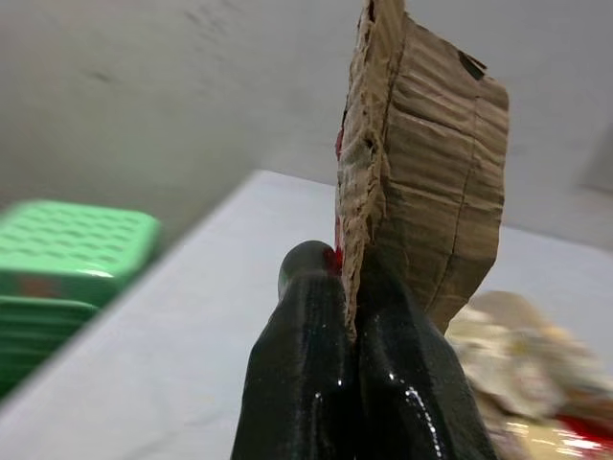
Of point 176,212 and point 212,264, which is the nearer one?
point 212,264

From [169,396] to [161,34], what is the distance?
782 mm

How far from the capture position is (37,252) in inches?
25.56

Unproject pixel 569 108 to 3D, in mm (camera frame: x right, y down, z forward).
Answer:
(560, -268, 830)

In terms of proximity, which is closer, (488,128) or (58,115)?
(488,128)

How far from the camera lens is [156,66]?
81.3 cm

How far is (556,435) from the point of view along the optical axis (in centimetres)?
26.4

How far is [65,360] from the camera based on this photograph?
260mm

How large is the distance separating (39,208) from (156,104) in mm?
319

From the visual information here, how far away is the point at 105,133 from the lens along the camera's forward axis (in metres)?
0.858

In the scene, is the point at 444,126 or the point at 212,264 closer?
the point at 444,126

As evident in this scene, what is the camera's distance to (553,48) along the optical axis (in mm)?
823

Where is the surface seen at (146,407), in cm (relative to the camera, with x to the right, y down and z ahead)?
(-10.2, 10.9, 23.9)

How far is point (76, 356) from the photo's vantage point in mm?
266

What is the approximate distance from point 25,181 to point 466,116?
107.5cm

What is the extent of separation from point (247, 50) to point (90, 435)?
2.522 feet

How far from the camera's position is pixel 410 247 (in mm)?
119

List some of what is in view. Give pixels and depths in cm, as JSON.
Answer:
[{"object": "cardboard", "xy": [430, 182], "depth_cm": 12.2}]
